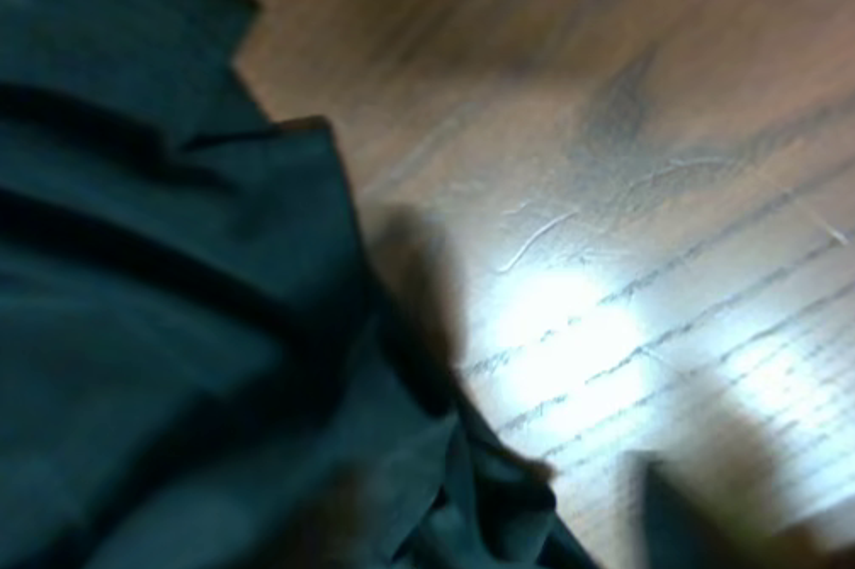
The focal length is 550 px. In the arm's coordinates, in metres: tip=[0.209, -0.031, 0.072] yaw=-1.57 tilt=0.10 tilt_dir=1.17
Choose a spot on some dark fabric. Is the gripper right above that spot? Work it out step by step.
Dark fabric: pixel (203, 386)
Going straight down, the gripper lands at: (521, 303)
Error right in the image ≈ -0.109 m
Error up in the image ≈ -0.033 m
Image right, in the arm's axes = (cos(yaw), sin(yaw)) = (cos(-1.57), sin(-1.57)) = (0.001, -1.000)
Image up, in the arm's axes = (-sin(yaw), cos(yaw)) = (1.000, 0.001)
Move = error right × image right + error up × image up = -0.109 × (0.001, -1.000) + (-0.033) × (1.000, 0.001) = (-0.033, 0.109) m
Target = tip + move = (0.209, -0.031) + (-0.033, 0.109) = (0.176, 0.078) m
Distance to move = √((-0.033)² + 0.109²) = 0.114 m
Lined up (within 0.02 m)? 0.114 ≥ 0.02, so no
